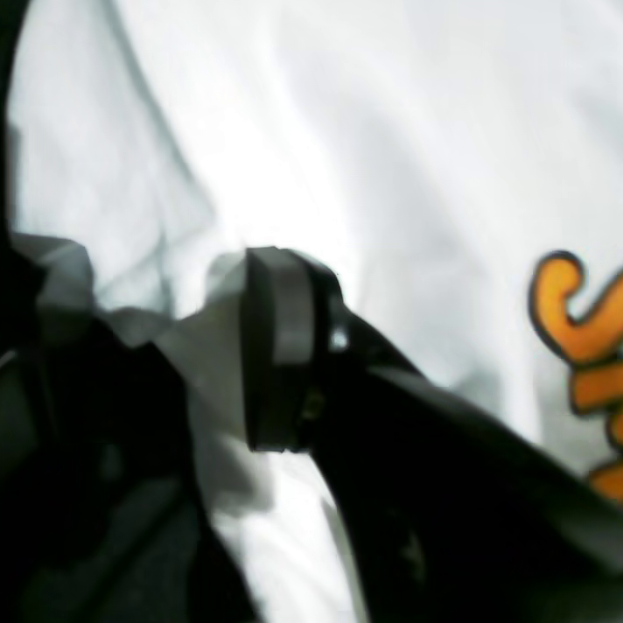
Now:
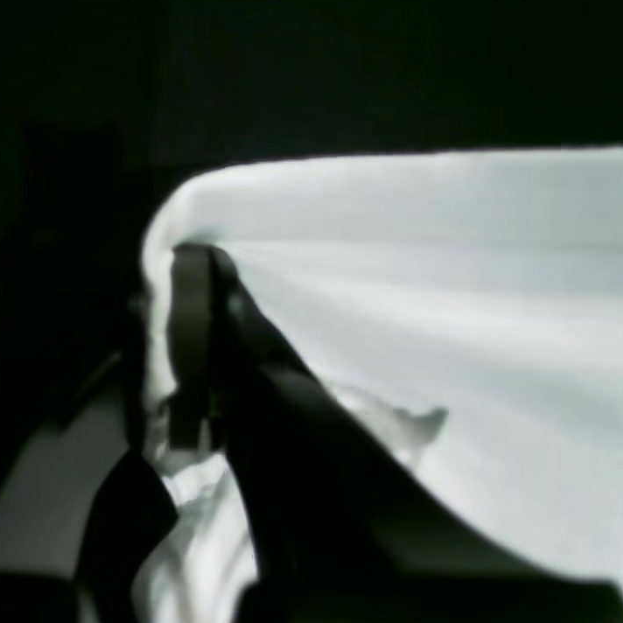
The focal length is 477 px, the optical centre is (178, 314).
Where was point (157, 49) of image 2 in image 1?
out of view
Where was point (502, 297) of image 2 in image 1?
out of view
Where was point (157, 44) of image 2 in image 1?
out of view
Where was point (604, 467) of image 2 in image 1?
out of view
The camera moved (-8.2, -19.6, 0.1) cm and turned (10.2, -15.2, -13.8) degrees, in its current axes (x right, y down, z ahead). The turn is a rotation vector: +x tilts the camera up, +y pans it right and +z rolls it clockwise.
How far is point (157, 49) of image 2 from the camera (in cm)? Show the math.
Match in image 1: out of view, so can't triangulate
Estimated depth ≈ 19.8 cm
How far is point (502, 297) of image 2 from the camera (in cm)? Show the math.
Match in image 1: out of view, so can't triangulate
Estimated depth ≈ 15.1 cm
